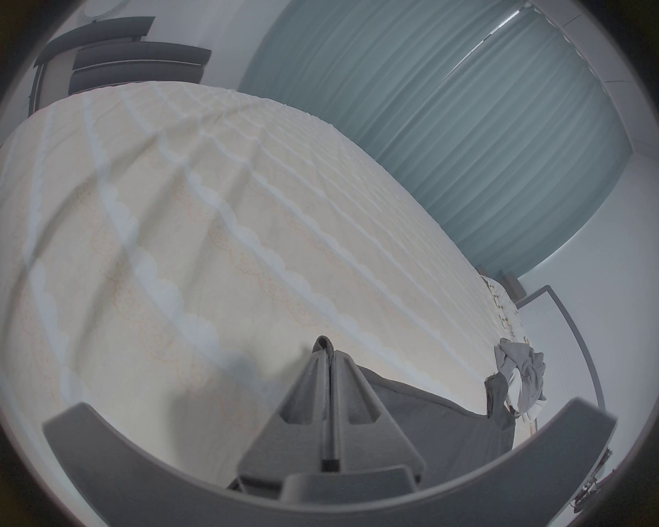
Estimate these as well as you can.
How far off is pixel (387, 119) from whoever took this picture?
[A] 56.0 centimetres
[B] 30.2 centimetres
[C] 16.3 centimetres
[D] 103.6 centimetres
D

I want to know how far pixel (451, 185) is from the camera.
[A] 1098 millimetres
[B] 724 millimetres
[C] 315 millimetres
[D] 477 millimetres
A

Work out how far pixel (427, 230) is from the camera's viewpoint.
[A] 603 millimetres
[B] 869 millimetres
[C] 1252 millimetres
A

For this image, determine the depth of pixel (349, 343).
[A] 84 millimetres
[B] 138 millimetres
B

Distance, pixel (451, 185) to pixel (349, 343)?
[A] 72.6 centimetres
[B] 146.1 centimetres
B

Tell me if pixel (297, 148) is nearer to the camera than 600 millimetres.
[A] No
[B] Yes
B

